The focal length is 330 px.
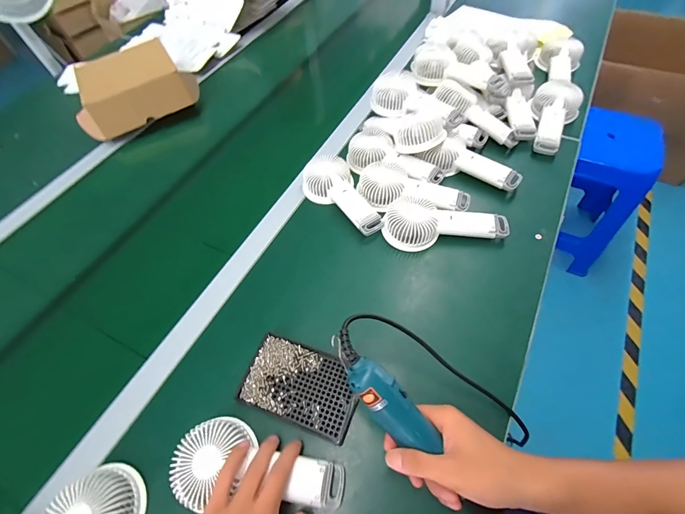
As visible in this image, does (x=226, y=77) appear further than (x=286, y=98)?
No

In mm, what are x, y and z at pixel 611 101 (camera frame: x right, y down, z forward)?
(1151, -666, 1397)

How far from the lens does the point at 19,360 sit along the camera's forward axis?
0.450 metres

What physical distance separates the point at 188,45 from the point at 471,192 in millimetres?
862

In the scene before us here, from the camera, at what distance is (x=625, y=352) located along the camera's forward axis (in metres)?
1.080

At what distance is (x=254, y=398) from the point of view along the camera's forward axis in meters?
0.390

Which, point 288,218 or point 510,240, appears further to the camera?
point 288,218

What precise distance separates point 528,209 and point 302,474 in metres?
0.500

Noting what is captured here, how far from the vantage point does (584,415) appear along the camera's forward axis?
988mm

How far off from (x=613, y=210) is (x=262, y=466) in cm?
126.9

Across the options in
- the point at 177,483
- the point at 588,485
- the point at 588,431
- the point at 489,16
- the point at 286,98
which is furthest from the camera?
the point at 286,98

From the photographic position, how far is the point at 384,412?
1.031 feet

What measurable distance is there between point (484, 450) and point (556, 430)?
2.904ft

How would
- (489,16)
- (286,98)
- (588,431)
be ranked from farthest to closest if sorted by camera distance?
(286,98) > (588,431) > (489,16)

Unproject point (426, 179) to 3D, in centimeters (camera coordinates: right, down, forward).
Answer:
(14.3, -13.1, 55.3)

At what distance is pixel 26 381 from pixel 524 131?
877 millimetres

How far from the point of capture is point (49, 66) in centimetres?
111.5

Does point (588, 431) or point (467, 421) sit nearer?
point (467, 421)

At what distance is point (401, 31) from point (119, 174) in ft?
5.769

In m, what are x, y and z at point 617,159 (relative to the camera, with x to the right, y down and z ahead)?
(0.824, -0.293, 0.978)

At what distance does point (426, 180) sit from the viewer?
0.552 meters

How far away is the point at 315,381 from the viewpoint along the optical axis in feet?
1.311

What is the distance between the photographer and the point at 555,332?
3.671 ft
